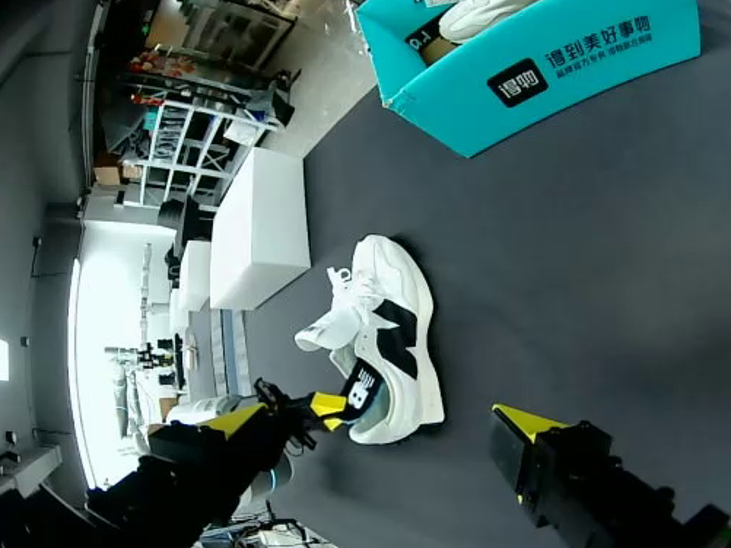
Judging by eye, the spot at pixel 480,70 is 23.5 centimeters from the camera.
For the spot at pixel 207,146 versus the spot at pixel 493,137, closer to the camera is the spot at pixel 493,137.
As for the spot at pixel 311,53 and the spot at pixel 353,319, the farther away is the spot at pixel 311,53.
